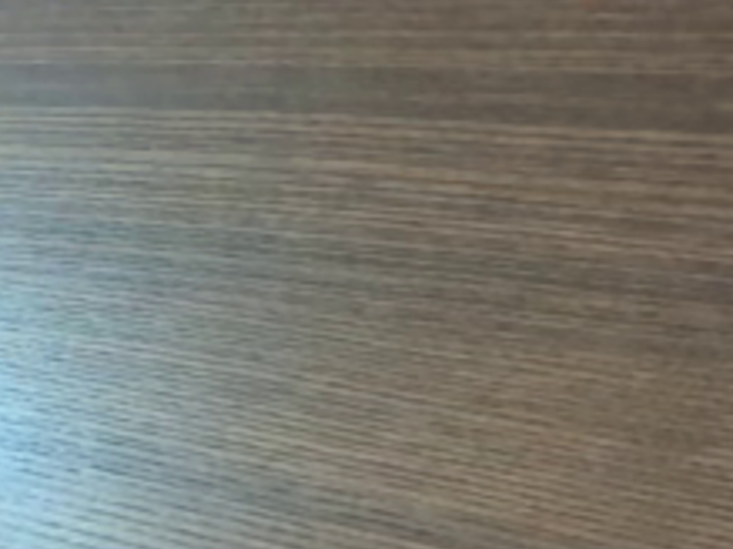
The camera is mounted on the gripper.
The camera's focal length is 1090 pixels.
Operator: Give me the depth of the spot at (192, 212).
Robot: about 285 mm
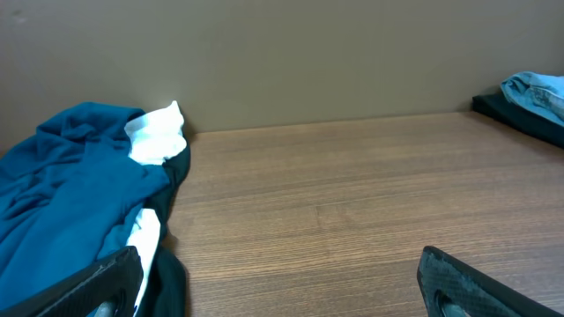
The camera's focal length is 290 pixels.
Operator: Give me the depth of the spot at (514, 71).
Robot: about 617 mm
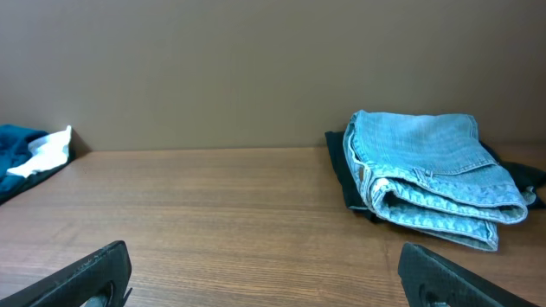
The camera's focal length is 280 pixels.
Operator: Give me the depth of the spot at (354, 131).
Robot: about 474 mm
